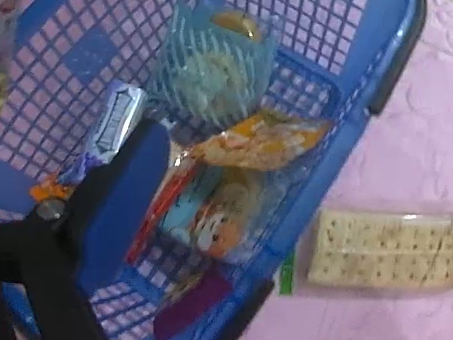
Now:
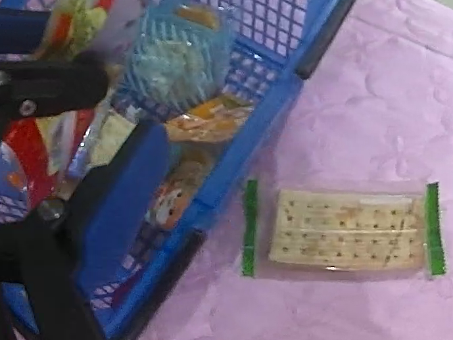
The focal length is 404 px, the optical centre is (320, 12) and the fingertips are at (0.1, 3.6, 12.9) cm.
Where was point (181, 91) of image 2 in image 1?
[221, 106]
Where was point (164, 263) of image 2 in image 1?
[227, 308]
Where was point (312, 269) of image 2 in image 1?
[350, 288]
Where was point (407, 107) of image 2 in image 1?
[445, 124]
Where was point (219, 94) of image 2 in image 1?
[259, 108]
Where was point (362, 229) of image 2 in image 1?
[402, 249]
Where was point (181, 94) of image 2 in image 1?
[220, 109]
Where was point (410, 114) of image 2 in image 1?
[448, 132]
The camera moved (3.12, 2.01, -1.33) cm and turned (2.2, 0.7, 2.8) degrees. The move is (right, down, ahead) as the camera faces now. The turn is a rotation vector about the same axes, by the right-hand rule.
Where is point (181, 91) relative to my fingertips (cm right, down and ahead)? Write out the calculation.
Match in image 1: (221, 106)
Lens distortion: too large to triangulate
Depth ≈ 26.7 cm
Right of the camera ≈ -9.7 cm
Down from the camera ≈ 5.6 cm
From the fingertips = (right, down, depth) - fingertips = (-9.7, 5.6, 26.7) - (0.1, 3.6, 12.9) = (-9.8, 2.0, 13.8) cm
Is that point where the fingertips would close? no
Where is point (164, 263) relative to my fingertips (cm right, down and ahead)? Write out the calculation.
Match in image 1: (227, 308)
Lens distortion: too large to triangulate
Depth ≈ 12.4 cm
Right of the camera ≈ -6.0 cm
Down from the camera ≈ 9.6 cm
From the fingertips = (right, down, depth) - fingertips = (-6.0, 9.6, 12.4) - (0.1, 3.6, 12.9) = (-6.1, 6.0, -0.5) cm
Is that point where the fingertips would close? no
